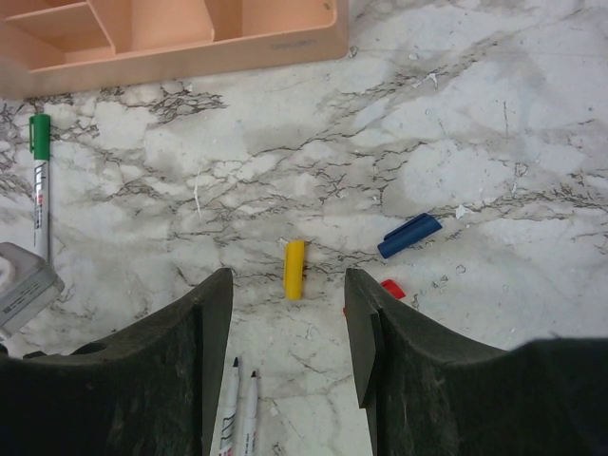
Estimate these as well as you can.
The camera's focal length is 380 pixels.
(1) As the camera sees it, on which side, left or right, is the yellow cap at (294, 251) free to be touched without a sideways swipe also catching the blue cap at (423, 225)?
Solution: Left
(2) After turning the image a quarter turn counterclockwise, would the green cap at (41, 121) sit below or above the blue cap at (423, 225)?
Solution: Below
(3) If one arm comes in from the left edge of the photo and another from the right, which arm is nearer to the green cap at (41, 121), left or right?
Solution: Left
